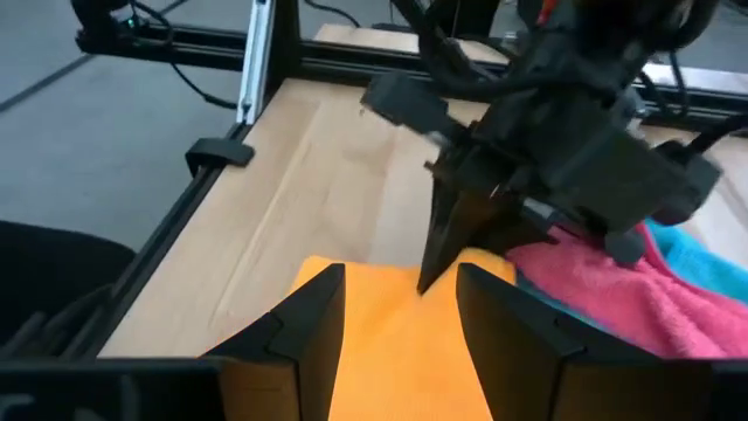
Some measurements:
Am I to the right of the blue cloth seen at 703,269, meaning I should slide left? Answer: Nope.
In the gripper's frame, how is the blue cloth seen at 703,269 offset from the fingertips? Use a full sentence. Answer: In the tool frame, the offset from the fingertips to the blue cloth seen at 703,269 is 22.3 cm right, 7.4 cm down and 13.7 cm forward.
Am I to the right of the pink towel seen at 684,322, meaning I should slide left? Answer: Nope.
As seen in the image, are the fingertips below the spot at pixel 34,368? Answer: Nope.
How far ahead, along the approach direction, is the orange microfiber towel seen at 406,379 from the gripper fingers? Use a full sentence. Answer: Along the gripper's pointing direction, the orange microfiber towel seen at 406,379 lies ahead of the fingertips by 6.2 cm.
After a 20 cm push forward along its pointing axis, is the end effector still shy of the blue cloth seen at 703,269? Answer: Nope.
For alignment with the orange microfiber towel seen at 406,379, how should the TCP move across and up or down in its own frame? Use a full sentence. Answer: The sideways and vertical offset from the gripper's axis to the orange microfiber towel seen at 406,379 is 0.8 cm right and 9.9 cm down.
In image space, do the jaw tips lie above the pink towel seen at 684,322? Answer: Yep.
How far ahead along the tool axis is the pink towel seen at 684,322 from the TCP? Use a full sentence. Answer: The approach-axis offset between the TCP and the pink towel seen at 684,322 is 7.8 cm.
